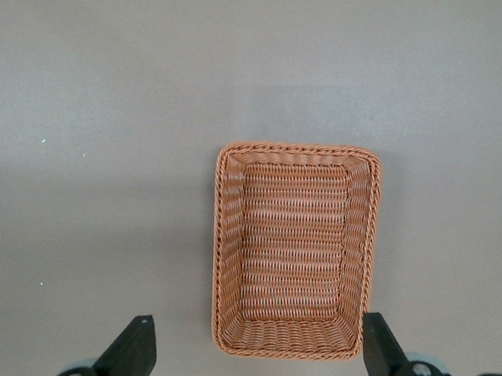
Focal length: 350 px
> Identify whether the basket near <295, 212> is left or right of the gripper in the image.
Right.
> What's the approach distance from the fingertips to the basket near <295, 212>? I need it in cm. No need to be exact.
Approximately 42 cm.
